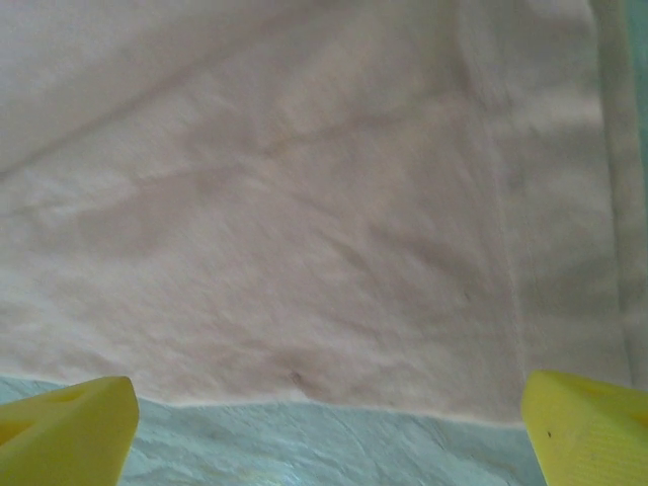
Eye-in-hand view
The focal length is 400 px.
The estimated depth of the surface at (12, 132) from the camera is 18.2cm.
The 3D distance between the surface at (67, 105) and the surface at (135, 224) comes to 5.6cm.
The estimated depth of the surface at (190, 281) from the camera is 17.5cm.
The Euclidean distance from the surface at (181, 226) to the surface at (12, 132) measures 9.7cm.
